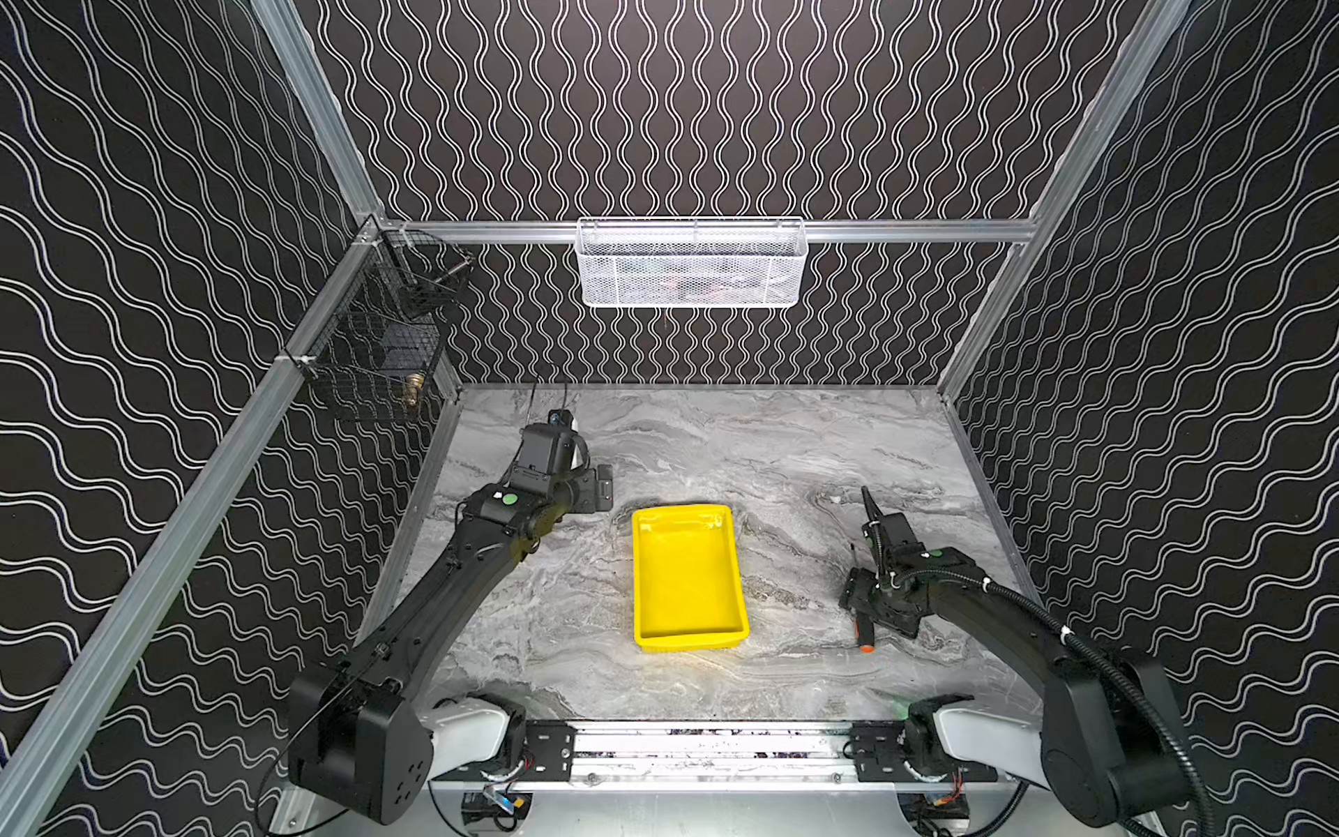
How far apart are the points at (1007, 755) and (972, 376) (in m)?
0.867
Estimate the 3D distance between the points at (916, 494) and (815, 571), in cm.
28.4
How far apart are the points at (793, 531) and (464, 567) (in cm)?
66.3
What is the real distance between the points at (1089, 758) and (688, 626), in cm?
54.9
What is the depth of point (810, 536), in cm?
98.9
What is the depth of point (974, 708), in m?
0.622
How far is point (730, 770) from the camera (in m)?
0.747
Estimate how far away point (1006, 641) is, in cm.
51.9
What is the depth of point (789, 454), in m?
1.110
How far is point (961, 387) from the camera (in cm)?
122.9
